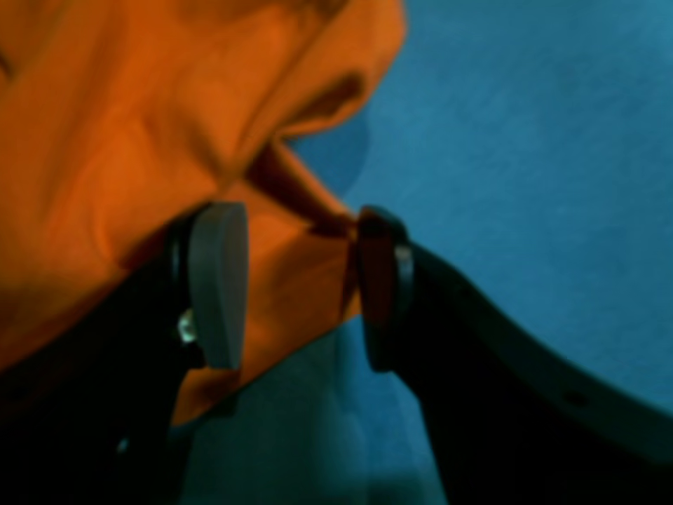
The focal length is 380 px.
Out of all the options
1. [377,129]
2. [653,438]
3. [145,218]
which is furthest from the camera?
[377,129]

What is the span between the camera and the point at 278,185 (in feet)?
0.37

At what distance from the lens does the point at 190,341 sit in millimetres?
88

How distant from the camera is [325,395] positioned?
0.400 feet

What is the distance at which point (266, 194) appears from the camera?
0.374ft

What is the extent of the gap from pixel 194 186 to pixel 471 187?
88 mm

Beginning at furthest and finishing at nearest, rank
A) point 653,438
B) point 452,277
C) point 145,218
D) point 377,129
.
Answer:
1. point 377,129
2. point 145,218
3. point 452,277
4. point 653,438

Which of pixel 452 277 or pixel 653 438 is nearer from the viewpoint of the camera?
pixel 653 438

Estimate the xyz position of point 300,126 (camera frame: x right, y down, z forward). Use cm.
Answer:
(-1.1, -3.7, 11.1)

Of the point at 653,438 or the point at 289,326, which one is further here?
the point at 289,326

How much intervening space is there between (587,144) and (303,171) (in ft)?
0.31

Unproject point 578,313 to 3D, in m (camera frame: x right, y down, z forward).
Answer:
(0.073, 0.019, 0.125)

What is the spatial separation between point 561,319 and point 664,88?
0.08m

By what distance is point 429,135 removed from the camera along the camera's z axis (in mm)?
134

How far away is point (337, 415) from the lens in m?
0.12

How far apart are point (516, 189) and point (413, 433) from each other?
8.4 centimetres

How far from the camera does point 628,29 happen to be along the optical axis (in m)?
0.14

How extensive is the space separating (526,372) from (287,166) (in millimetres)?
78

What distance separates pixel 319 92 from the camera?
108 millimetres

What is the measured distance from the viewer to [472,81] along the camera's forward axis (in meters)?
0.14

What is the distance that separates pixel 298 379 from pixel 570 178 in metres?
0.11

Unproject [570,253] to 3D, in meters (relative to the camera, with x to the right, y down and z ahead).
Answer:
(0.072, 0.000, 0.128)

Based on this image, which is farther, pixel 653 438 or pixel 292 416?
pixel 292 416
